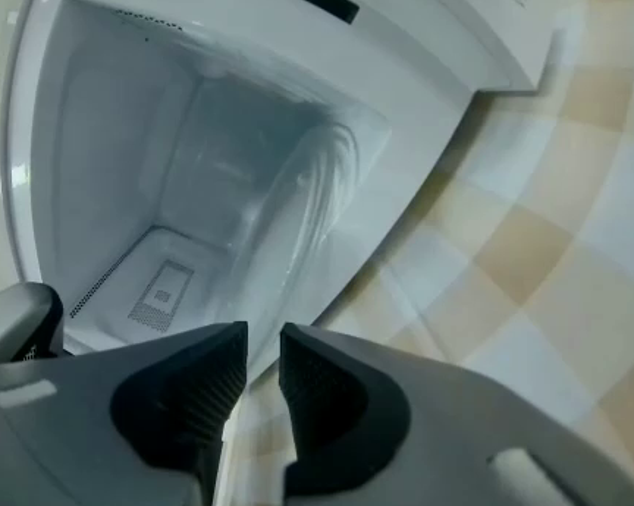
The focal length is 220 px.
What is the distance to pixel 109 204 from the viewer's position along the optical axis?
0.192 metres

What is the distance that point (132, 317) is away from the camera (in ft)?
0.730

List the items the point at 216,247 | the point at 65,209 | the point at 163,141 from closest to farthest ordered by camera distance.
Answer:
the point at 65,209 < the point at 163,141 < the point at 216,247

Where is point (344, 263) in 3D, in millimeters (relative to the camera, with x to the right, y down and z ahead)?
(15, 6, 129)

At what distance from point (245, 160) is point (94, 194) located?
21.8 centimetres

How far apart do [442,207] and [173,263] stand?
1.253 feet

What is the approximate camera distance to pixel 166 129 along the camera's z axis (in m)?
0.233

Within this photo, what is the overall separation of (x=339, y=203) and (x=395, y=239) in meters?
0.051

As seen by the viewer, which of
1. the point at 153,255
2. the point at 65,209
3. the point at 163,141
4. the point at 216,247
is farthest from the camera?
the point at 216,247

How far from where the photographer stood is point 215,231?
1.228ft

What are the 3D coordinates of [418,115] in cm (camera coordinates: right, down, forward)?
(5.0, -6.1, 8.9)

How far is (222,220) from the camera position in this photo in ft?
1.202

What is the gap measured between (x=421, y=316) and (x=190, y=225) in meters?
0.378

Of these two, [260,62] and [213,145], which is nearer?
[260,62]

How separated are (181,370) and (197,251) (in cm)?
34.6

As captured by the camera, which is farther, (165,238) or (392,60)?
(165,238)

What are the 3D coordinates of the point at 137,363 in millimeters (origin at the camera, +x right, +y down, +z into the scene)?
(-59, 41, 59)

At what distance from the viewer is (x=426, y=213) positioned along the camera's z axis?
128 mm

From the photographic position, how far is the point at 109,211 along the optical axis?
0.198m

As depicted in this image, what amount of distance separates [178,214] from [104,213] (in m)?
0.148

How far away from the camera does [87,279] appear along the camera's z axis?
0.579ft

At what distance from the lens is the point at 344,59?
0.070m

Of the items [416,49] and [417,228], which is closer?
[416,49]
